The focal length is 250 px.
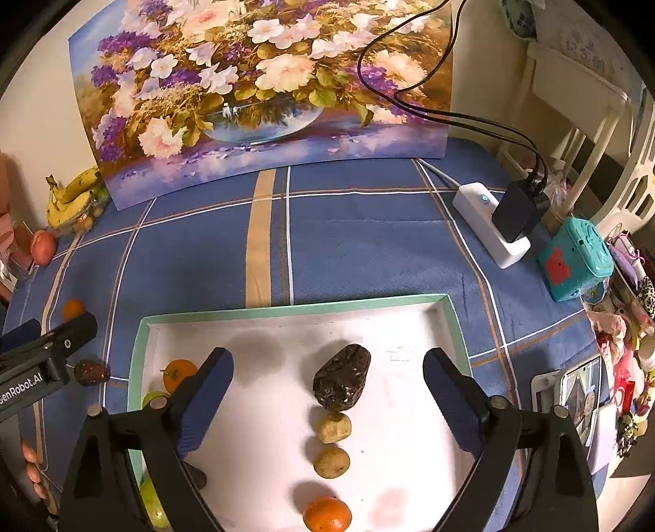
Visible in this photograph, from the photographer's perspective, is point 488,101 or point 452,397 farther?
point 488,101

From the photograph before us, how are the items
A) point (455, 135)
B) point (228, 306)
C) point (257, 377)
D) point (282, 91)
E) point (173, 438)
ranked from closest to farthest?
1. point (173, 438)
2. point (257, 377)
3. point (228, 306)
4. point (282, 91)
5. point (455, 135)

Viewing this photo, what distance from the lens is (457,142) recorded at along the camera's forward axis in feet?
1.269

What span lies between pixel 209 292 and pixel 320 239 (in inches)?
5.05

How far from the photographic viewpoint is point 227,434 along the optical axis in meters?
0.170

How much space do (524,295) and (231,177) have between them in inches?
16.69

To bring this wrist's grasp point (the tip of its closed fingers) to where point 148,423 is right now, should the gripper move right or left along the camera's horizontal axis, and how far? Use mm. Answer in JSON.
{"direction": "left", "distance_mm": 56}

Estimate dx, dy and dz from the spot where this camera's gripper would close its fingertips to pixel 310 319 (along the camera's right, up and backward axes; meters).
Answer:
(-0.015, 0.003, -0.083)

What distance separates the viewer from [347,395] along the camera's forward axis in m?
0.160

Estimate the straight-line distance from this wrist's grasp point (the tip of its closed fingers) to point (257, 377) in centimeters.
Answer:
10.0

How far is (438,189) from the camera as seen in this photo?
0.308 metres

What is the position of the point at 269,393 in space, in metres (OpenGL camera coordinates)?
(-0.047, -0.093, -0.189)

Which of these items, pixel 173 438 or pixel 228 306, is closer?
pixel 173 438

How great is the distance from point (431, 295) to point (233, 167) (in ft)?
1.045

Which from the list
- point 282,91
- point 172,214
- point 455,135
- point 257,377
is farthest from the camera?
point 455,135

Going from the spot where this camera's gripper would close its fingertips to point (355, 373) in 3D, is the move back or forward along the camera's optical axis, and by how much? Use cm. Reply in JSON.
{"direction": "forward", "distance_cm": 4.1}

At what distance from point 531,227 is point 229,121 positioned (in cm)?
40.1

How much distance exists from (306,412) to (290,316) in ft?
0.265

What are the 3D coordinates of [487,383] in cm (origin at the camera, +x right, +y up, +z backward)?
(14.7, -9.4, -18.1)

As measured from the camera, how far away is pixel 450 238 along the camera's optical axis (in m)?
0.263

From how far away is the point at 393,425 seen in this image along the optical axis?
171 mm

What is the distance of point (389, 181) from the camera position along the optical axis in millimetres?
315

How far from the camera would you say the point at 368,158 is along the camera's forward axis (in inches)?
13.48

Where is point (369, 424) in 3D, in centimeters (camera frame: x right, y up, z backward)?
(3.4, -11.4, -17.3)

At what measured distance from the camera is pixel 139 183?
0.310 metres

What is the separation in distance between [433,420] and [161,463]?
196 millimetres

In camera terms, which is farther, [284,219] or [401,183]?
[401,183]
